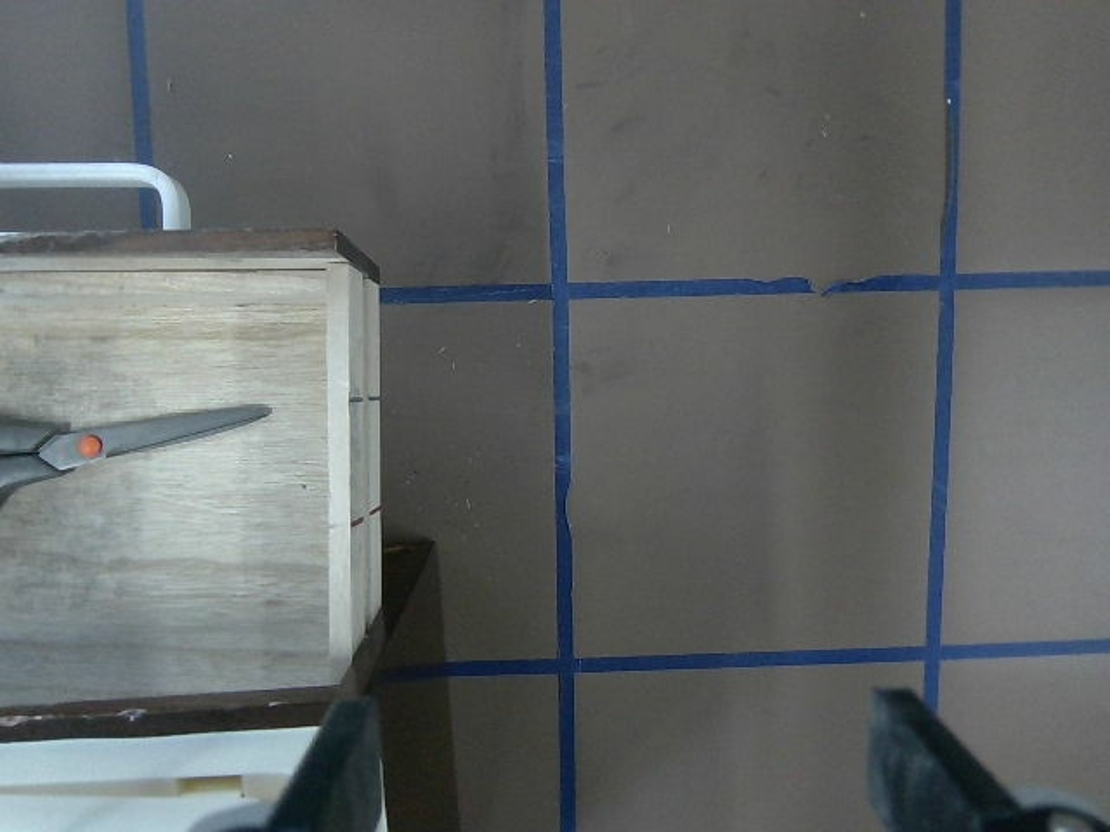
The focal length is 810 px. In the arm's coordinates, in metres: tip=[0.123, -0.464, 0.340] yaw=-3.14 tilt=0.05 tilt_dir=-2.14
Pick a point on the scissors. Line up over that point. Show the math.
Scissors: at (37, 449)
Going straight down, the gripper lands at: (568, 478)
Gap right in the picture ≈ -0.248 m
Gap up in the picture ≈ 0.036 m
Picture right, in the arm's axes = (cos(yaw), sin(yaw)) = (cos(-3.14), sin(-3.14)) = (-1.000, -0.002)
Picture up, in the arm's axes = (-sin(yaw), cos(yaw)) = (0.002, -1.000)
Move = gap right * picture right + gap up * picture up = -0.248 * (-1.000, -0.002) + 0.036 * (0.002, -1.000) = (0.248, -0.036) m
Target = tip + move = (0.123, -0.464) + (0.248, -0.036) = (0.371, -0.500) m
Length of the move = sqrt(0.248^2 + (-0.036)^2) = 0.251 m
Already lined up (within 0.02 m)? 0.251 >= 0.02, so no
